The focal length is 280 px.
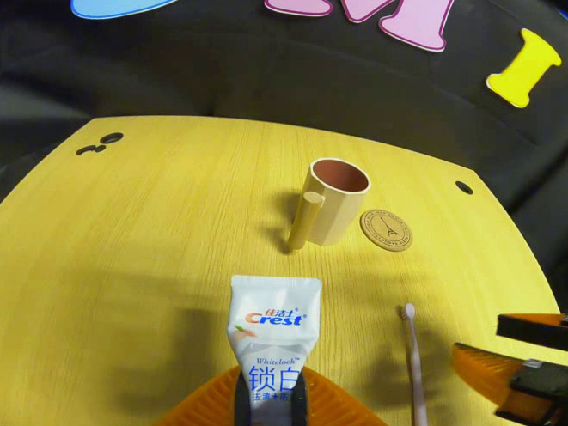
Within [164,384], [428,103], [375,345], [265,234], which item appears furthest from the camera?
[428,103]

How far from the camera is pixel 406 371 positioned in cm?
23.8

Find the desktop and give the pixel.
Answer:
[87, 280]

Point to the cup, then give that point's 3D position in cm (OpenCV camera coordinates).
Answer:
(334, 201), at (5.5, -1.5, 29.9)

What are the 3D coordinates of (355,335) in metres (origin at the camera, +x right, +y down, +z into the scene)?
(0.080, 0.149, 0.266)

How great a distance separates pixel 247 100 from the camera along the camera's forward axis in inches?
21.83

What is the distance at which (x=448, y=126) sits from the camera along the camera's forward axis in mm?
569

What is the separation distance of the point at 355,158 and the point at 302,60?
0.846 feet

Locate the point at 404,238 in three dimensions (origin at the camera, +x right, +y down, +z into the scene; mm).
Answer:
(189, 40, 402)

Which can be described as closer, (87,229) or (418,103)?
(87,229)

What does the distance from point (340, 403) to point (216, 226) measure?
29.6 cm

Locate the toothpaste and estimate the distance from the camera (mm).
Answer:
[273,340], 119 mm

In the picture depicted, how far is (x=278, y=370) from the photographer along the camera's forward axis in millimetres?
109

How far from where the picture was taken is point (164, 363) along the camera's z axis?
0.675 ft

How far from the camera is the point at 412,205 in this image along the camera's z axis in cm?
47.6

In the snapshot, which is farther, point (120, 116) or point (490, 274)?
point (120, 116)

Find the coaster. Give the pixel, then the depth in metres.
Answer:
(386,229), 0.406 metres

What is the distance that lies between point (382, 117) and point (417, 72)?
0.510 ft

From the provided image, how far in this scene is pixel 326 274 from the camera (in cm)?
32.5

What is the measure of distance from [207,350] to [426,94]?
664 millimetres

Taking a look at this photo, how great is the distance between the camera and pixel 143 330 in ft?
0.746
